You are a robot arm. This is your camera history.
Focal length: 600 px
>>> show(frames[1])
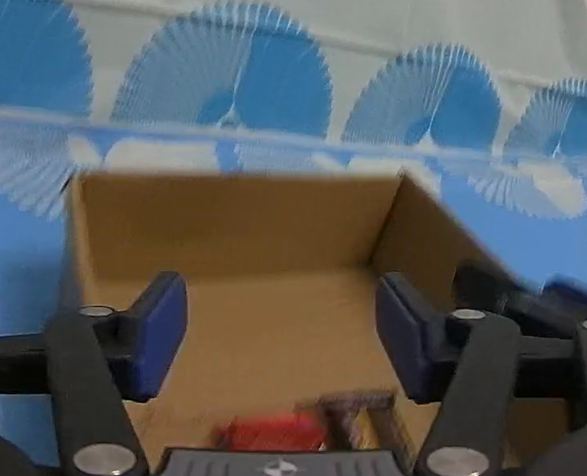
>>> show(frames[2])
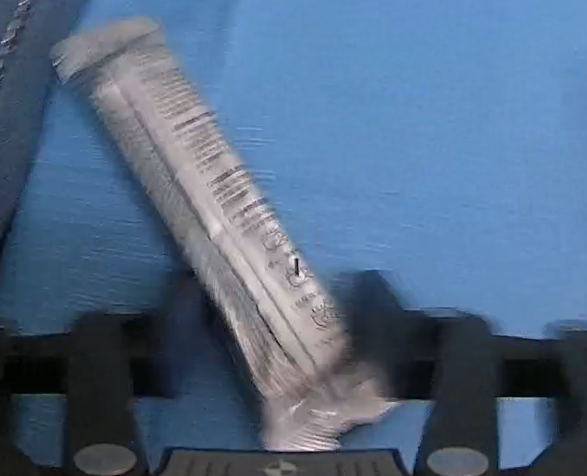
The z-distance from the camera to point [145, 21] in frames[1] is 609 millimetres.
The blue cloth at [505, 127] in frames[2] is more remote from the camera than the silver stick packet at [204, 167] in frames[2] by 35 millimetres.
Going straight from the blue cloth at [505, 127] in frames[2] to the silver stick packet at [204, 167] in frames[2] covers 108 millimetres.
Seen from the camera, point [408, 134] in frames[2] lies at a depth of 200 millimetres.
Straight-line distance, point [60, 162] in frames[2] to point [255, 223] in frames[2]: 83 millimetres.
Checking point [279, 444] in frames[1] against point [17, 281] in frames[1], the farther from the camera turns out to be point [17, 281] in frames[1].
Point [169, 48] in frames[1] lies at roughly 633 millimetres from the camera.
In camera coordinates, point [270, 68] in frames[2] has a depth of 211 millimetres.
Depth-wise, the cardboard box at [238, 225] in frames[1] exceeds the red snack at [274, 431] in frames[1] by 95 millimetres.
